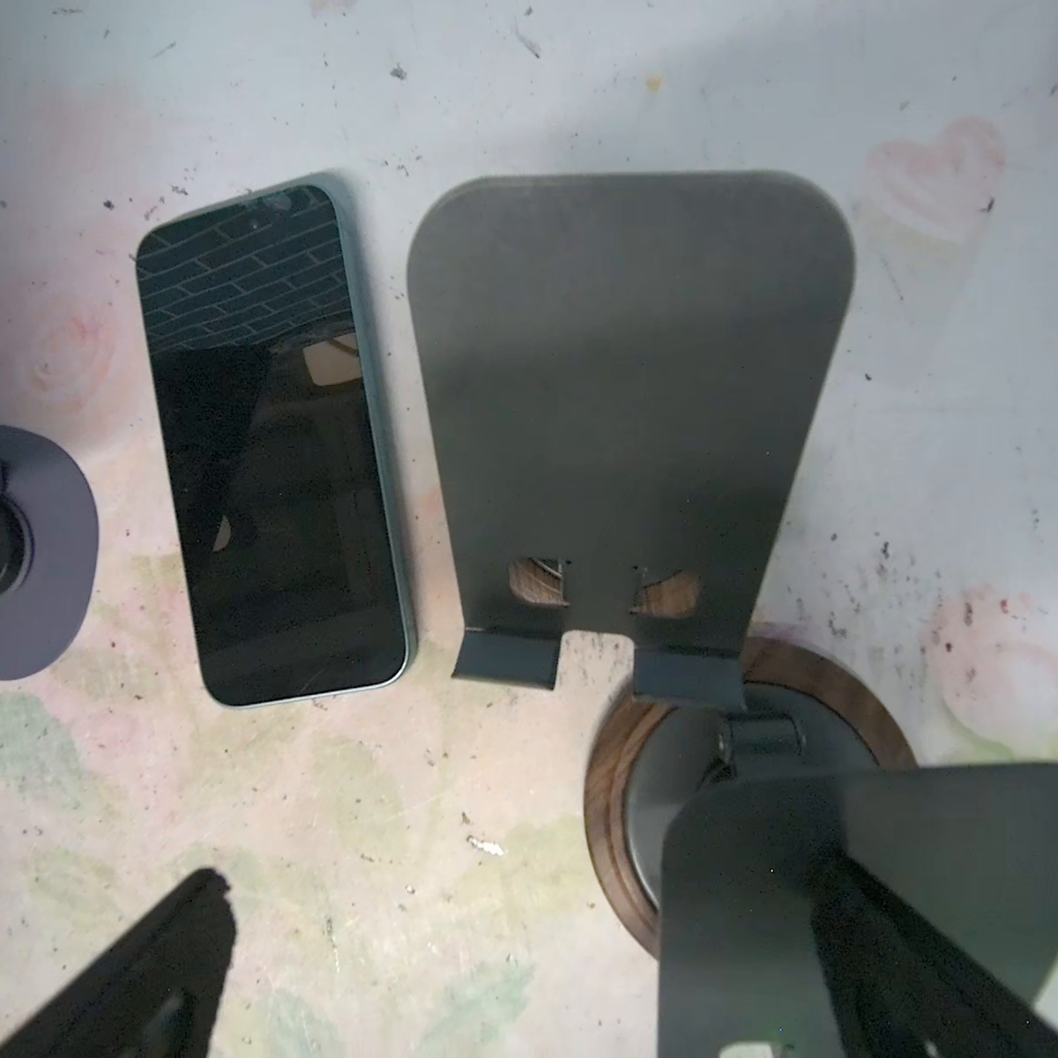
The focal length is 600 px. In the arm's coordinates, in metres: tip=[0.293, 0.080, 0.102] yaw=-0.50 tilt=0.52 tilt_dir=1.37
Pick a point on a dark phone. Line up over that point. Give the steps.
Dark phone: at (254, 321)
Spot straight below the gripper: (555, 734)
Gap right in the image ≈ -0.093 m
Gap up in the image ≈ 0.121 m
Image right, in the arm's axes = (cos(yaw), sin(yaw)) = (cos(-0.50), sin(-0.50)) = (0.878, -0.479)
Image up, in the arm's axes = (-sin(yaw), cos(yaw)) = (0.479, 0.878)
Move = gap right × image right + gap up × image up = -0.093 × (0.878, -0.479) + 0.121 × (0.479, 0.878) = (-0.024, 0.151) m
Target = tip + move = (0.293, 0.080) + (-0.024, 0.151) = (0.269, 0.231) m
Distance to move = √((-0.024)² + 0.151²) = 0.153 m
Lined up before moving (within 0.02 m)? 0.153 ≥ 0.02, so no
